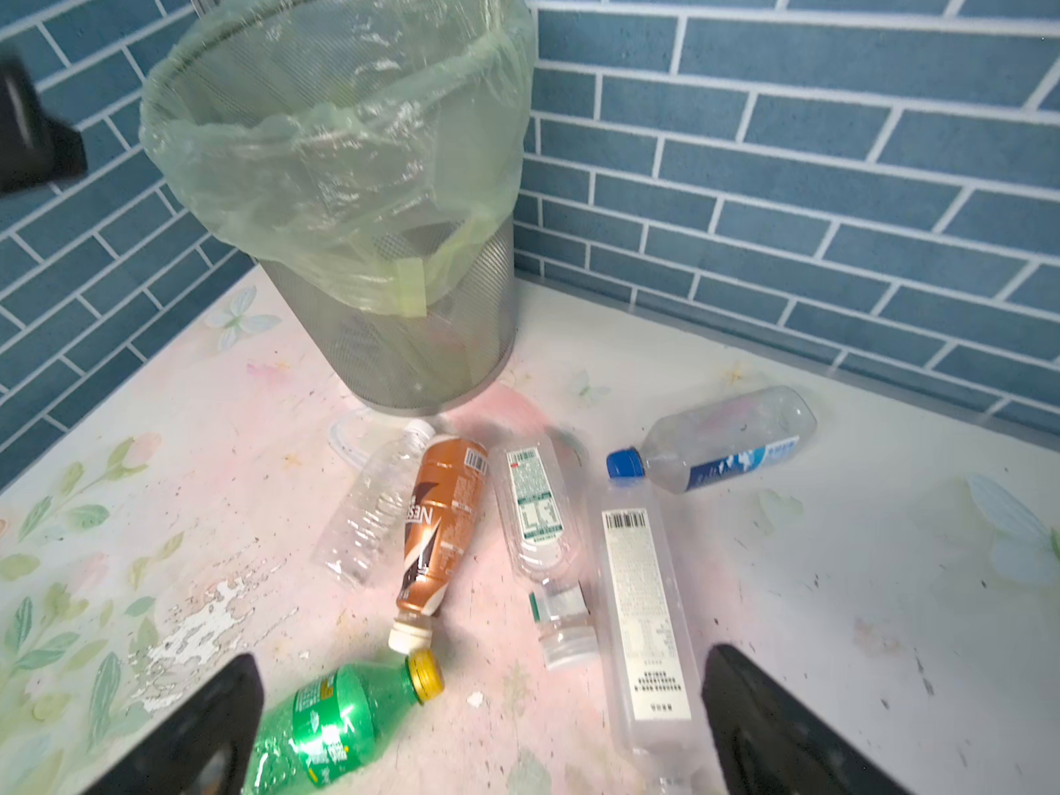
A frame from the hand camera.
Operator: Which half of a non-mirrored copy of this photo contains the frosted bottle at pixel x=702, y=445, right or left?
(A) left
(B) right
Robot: (B) right
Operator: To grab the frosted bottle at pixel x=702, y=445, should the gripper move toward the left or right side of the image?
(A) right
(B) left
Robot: (A) right
